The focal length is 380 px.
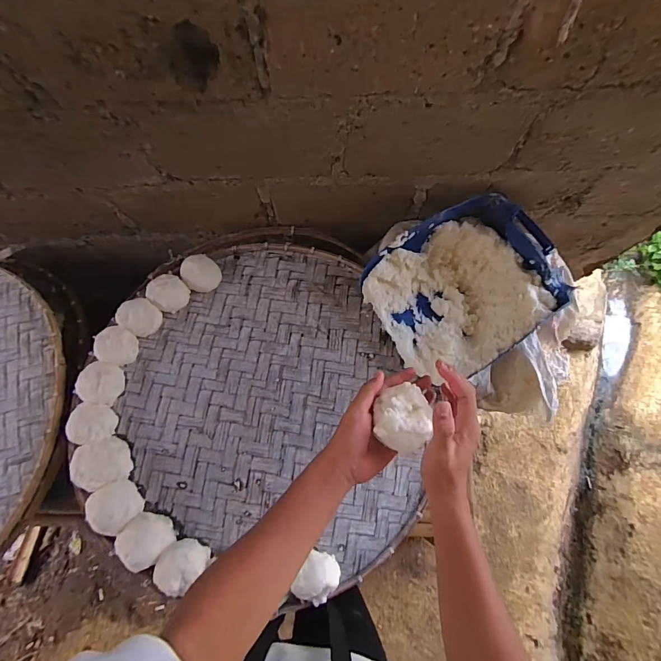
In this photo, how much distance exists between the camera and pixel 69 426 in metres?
0.68

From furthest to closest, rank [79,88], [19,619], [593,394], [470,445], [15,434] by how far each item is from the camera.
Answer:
1. [593,394]
2. [19,619]
3. [15,434]
4. [79,88]
5. [470,445]

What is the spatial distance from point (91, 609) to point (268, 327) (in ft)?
3.54

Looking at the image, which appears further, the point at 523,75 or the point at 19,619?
the point at 19,619

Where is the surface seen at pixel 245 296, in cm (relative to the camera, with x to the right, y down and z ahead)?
(-18.8, -7.6, 83.0)

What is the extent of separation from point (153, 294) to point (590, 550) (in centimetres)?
158.9

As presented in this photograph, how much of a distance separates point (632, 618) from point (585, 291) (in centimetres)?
103.7

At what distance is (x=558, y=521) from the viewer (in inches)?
50.89

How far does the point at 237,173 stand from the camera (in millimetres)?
710

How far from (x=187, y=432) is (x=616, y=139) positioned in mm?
918

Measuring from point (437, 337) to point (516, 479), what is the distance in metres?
0.85

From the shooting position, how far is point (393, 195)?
0.77m

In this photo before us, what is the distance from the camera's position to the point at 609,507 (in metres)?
1.29

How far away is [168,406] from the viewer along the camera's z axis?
28.90 inches

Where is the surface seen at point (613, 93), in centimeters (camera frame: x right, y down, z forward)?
(41.0, -34.4, 54.4)

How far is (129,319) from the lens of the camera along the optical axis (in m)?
0.76

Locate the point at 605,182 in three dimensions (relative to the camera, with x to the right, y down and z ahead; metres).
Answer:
(0.550, -0.296, 0.752)

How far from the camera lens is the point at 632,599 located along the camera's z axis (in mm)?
1175

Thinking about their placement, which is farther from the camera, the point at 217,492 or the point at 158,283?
the point at 158,283

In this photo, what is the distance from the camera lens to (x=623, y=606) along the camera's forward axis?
46.38 inches

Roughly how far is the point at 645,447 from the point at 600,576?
465 mm

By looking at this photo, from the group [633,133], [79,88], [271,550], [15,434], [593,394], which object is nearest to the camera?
[271,550]
